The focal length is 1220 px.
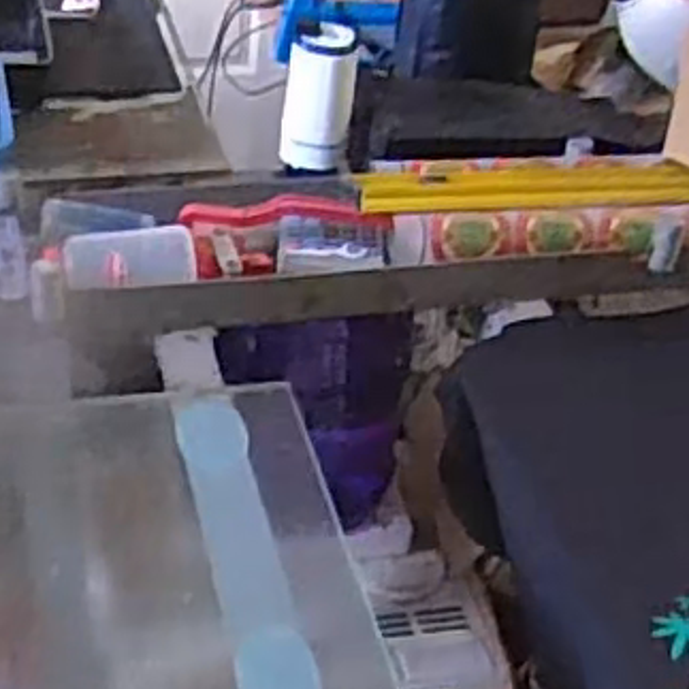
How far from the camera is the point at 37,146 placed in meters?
1.25

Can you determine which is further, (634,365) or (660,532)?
(634,365)

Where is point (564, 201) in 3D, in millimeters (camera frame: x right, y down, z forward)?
(195, -128, 1117)

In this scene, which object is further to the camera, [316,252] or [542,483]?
[316,252]

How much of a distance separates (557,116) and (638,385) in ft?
1.60

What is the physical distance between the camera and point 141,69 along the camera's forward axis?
1406 millimetres

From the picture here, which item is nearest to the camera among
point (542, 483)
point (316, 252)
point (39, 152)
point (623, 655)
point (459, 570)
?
point (623, 655)

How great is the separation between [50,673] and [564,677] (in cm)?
47.7

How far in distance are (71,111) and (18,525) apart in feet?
1.56

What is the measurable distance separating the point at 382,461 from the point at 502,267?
405 millimetres

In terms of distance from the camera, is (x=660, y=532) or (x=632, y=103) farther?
(x=632, y=103)

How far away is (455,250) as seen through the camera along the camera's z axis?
110.4cm

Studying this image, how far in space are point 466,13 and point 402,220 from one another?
1.158 ft

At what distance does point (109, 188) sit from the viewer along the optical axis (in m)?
1.23

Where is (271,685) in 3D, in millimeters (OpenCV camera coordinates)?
(-45, 211, 758)

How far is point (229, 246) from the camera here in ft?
3.55

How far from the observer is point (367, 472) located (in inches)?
56.44

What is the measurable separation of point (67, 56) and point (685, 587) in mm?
894

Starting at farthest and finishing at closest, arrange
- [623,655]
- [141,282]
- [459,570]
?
[459,570], [141,282], [623,655]

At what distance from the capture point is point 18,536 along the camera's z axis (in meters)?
1.05

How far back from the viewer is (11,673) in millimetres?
1088

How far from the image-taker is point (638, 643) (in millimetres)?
809

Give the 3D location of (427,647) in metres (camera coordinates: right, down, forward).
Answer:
(0.090, 0.334, 1.365)
